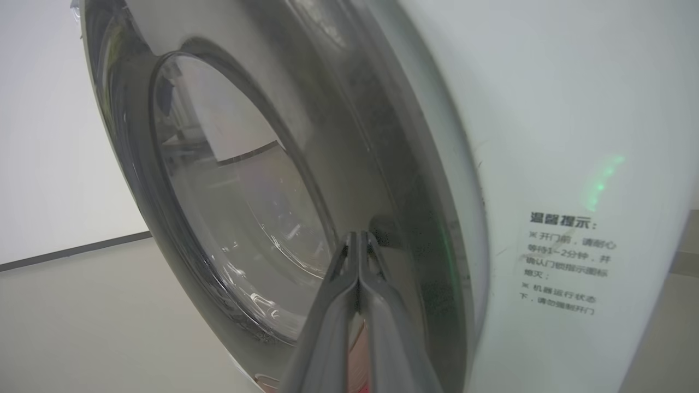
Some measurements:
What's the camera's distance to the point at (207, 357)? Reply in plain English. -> Looks like 640 mm.
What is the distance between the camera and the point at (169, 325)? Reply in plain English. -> Roughly 755 mm from the viewpoint.
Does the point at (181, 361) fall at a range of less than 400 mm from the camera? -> No.
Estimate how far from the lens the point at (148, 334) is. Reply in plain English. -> I'd say 719 mm.
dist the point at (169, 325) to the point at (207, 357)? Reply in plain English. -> 207 mm or so.
